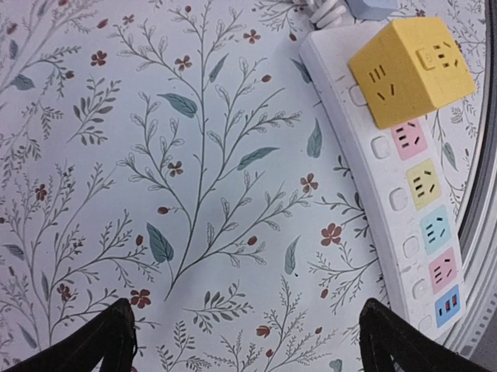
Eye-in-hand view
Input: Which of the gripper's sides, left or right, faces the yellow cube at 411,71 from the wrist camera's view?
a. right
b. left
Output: a.
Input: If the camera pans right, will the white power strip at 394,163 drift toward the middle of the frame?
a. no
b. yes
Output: b.
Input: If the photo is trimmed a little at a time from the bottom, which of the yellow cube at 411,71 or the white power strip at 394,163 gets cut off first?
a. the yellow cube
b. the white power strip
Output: b.
